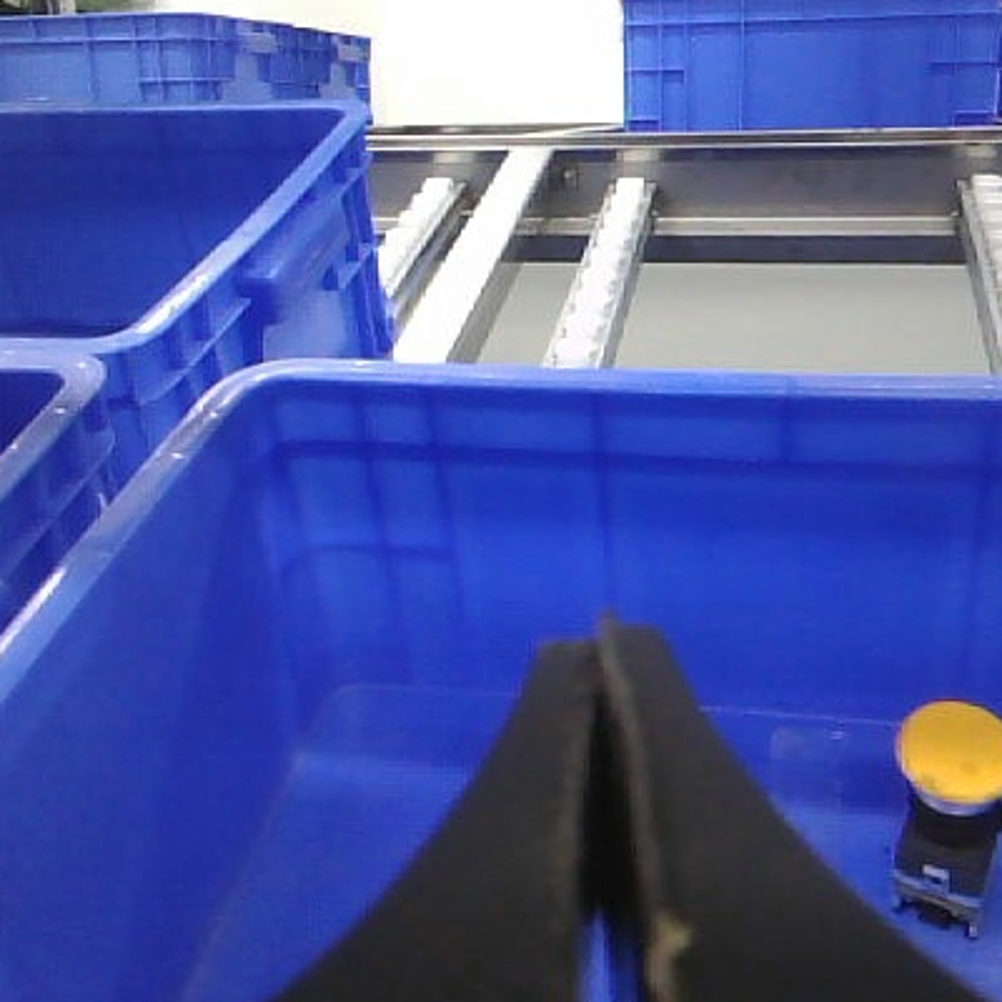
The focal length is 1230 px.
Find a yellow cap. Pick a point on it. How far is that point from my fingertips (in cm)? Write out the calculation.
Where the fingertips would meet: at (607, 728), depth ≈ 11.7 cm
Yellow cap: at (960, 755), depth ≈ 40.2 cm
Forward = object depth - fingertip depth = 40.2 - 11.7 = 28.5 cm
Right of the fingertips ≈ 12.2 cm
Down from the fingertips ≈ 8.6 cm
Total distance = √(forward² + right² + down²) = √(28.5² + 12.2² + 8.6²) = 32.2 cm
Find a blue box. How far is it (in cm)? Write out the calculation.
Pixel: (875, 56)
Edges: (626, 61), (997, 55)
Span in the image = √((997 - 626)² + (61 - 55)²) = 371 px
Physical span ≈ 43.0 cm
Depth = focal length · physical span / span in the image = 1230 · 43.0 / 371 = 142.6 cm
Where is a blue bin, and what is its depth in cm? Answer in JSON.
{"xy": [219, 732], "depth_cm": 45.2}
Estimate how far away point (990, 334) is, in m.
0.861
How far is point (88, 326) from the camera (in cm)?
87.3
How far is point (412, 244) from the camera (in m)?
1.001
